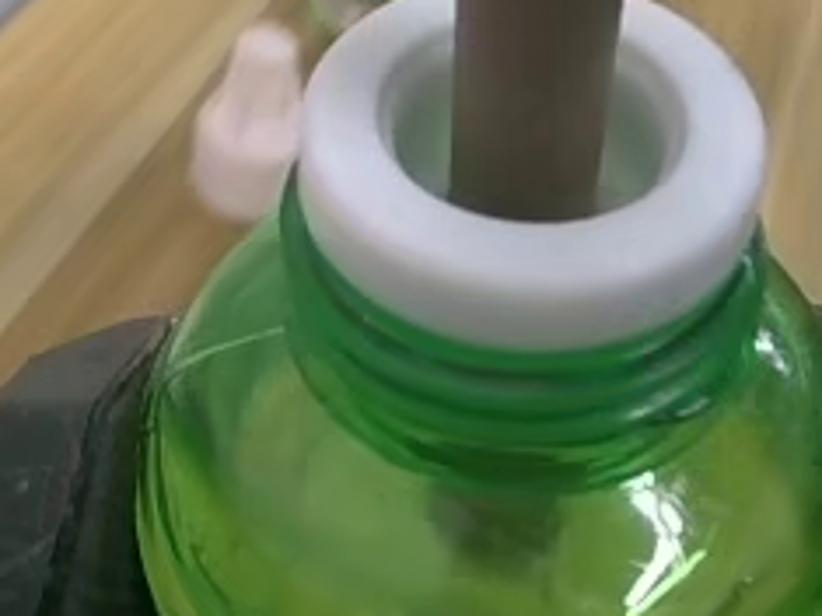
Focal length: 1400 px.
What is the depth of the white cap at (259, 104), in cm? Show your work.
Physical size: about 4.3 cm
Opposite edges: (211, 210), (292, 32)
Apparent size = sqrt((292 - 211)^2 + (210 - 32)^2) = 196 px
Depth = focal length * physical size / apparent size = 1400 * 4.3 / 196 = 30.7 cm
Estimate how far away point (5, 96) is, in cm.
32.8
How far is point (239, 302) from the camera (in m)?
0.077
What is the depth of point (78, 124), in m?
0.324
